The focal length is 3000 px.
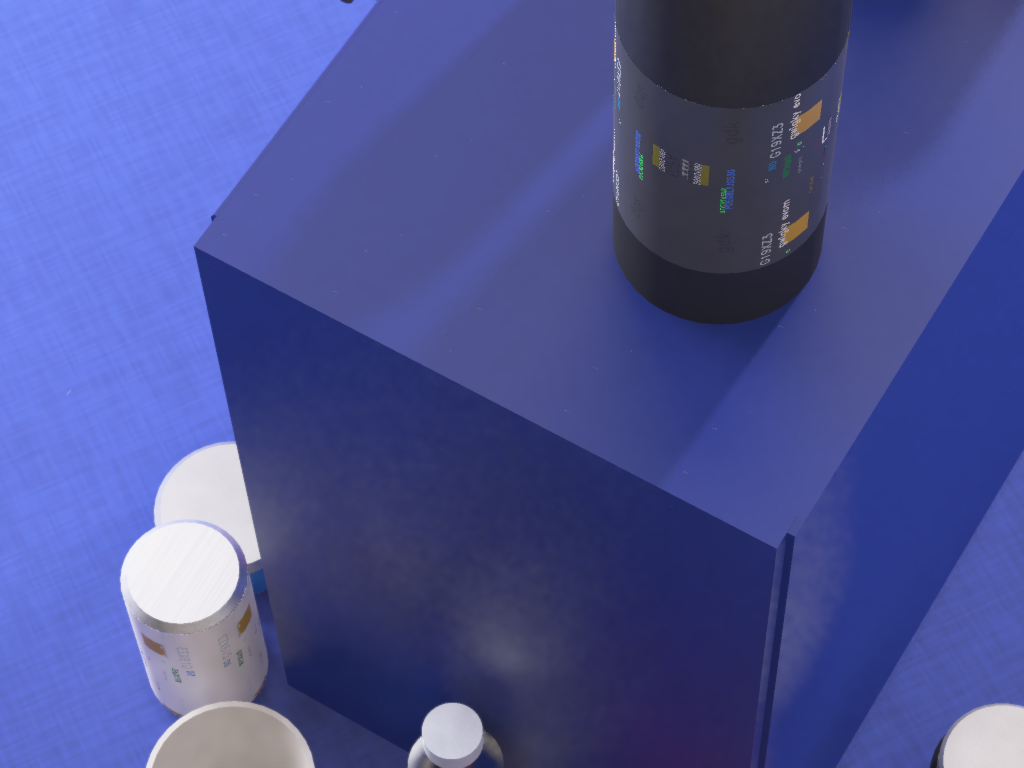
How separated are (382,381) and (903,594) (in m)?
0.396

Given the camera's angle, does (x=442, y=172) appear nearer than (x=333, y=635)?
Yes

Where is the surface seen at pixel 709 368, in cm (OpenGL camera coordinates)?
(8.1, 0.6, -122.7)

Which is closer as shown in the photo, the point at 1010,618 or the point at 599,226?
the point at 599,226

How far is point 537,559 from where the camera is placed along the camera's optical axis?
1.325 m

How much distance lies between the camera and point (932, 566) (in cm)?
159.7

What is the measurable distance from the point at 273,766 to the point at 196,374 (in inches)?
10.44

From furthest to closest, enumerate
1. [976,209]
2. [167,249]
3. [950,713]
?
[167,249] > [950,713] > [976,209]

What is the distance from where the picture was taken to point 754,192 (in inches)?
45.37

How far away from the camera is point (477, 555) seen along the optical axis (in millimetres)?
1359

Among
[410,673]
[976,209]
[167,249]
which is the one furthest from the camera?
[167,249]

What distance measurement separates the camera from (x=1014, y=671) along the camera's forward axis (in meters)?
1.649

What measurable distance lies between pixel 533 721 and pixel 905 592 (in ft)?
0.691

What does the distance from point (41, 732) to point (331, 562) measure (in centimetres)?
26.5

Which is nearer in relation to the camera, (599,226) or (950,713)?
(599,226)

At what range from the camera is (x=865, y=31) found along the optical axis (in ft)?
4.292

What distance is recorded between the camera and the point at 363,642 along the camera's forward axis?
1533 millimetres

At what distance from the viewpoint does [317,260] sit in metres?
1.257

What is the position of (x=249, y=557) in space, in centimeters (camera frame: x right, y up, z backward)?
(-14.5, -9.6, -165.5)

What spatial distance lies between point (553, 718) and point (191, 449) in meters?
0.353

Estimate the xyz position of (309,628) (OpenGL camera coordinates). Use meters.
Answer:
(-0.105, -0.127, -1.561)

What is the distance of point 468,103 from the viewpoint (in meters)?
1.294

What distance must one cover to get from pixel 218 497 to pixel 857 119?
20.77 inches
